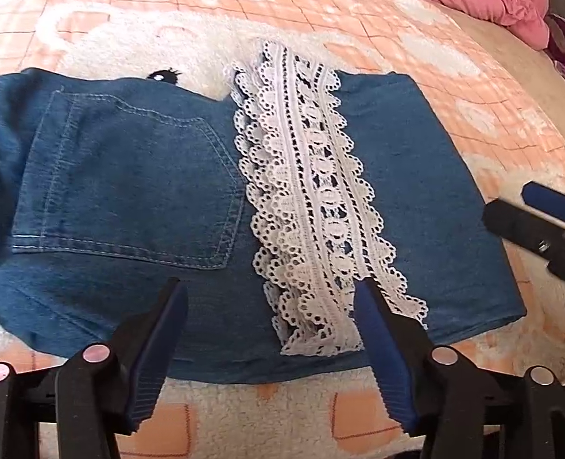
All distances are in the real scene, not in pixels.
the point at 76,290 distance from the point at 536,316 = 11.6 inches
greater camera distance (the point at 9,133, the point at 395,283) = the point at 395,283
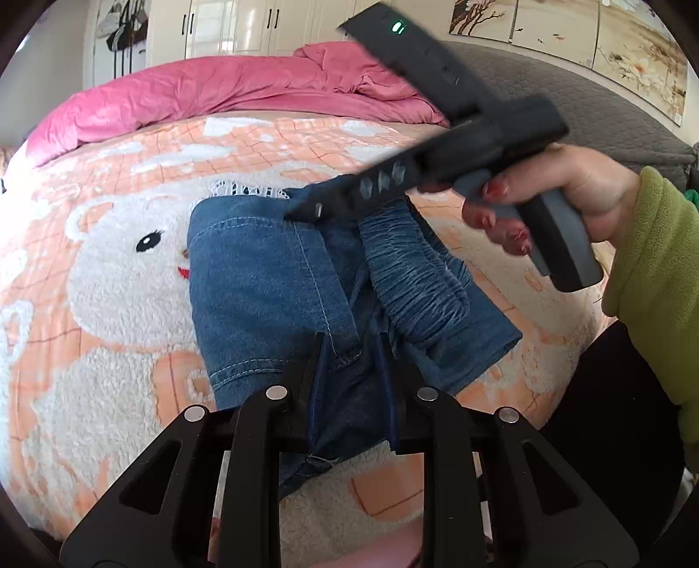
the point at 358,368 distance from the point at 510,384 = 4.8 inches
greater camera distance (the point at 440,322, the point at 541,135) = the point at 440,322
